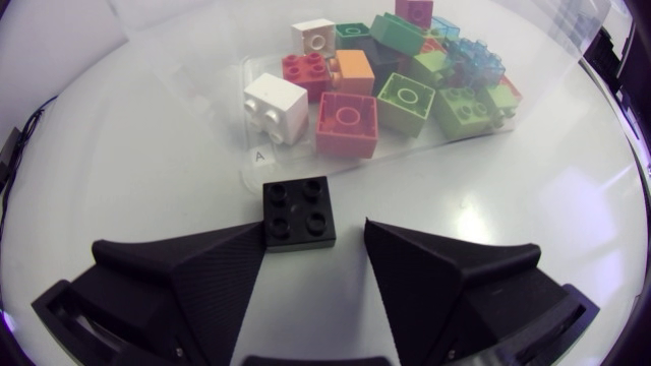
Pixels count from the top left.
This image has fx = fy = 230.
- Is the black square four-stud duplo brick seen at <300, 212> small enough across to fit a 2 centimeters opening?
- No.
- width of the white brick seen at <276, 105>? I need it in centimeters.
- Approx. 3.9 centimeters.
